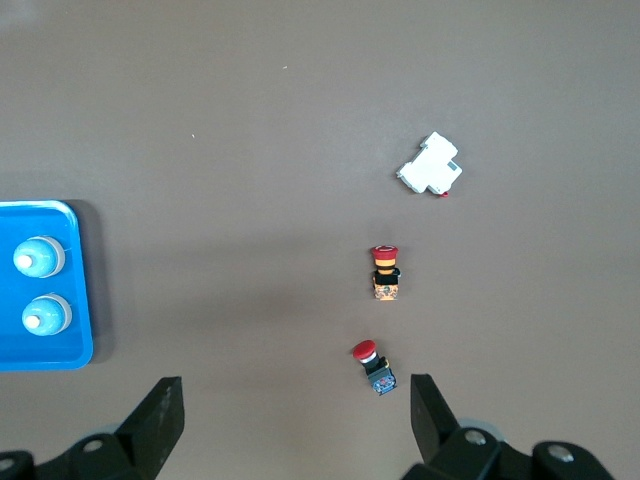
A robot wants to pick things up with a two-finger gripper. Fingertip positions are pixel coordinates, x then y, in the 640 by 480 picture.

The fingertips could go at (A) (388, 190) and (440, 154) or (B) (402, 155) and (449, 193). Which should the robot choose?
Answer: B

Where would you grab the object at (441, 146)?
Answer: [[425, 134], [434, 196]]

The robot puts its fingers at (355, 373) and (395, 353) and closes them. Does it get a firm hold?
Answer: Yes

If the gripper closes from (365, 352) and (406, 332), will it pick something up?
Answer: No

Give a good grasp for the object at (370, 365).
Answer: [[359, 373], [392, 354]]

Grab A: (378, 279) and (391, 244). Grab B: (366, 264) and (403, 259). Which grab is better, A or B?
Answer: B

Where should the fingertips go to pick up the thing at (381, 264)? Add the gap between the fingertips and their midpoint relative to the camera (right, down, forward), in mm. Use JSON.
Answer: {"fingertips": [[366, 272], [404, 270]], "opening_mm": 57, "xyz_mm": [94, 45, 582]}

